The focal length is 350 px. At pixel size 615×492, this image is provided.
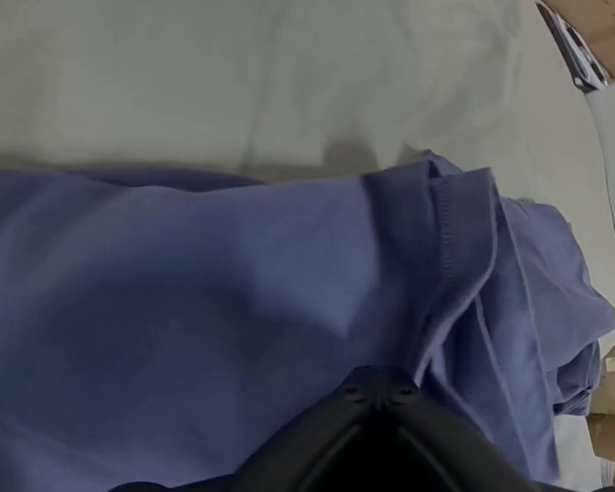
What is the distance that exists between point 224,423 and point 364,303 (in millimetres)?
66

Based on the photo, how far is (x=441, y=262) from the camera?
11.8 cm

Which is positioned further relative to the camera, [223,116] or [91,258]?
[223,116]

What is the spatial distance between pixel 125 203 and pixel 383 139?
132 millimetres

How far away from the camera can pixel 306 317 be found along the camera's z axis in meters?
0.122

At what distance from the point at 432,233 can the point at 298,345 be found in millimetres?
62

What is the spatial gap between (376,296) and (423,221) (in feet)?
0.105

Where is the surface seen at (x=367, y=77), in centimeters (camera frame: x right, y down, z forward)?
(3.1, -9.5, 18.1)

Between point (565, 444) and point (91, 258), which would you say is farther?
point (565, 444)

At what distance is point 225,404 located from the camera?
11.3cm

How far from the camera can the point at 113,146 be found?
119 millimetres

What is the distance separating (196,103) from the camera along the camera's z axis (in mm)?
136

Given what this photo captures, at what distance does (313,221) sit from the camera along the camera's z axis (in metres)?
0.123

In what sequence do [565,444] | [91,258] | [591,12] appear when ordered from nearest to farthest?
[91,258] → [565,444] → [591,12]

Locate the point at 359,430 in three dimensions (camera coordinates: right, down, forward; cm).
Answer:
(1.0, 4.4, 7.6)

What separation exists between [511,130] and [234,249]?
0.256 metres

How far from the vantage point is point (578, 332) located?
168 millimetres

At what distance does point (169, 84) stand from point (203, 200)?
57 mm

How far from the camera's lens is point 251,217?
0.118 metres

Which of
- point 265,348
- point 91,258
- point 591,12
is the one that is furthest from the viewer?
point 591,12

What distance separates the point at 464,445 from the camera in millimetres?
60

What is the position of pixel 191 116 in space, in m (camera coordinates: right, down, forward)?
(-0.049, -0.051, 0.135)

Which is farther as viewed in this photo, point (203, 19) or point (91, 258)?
point (203, 19)
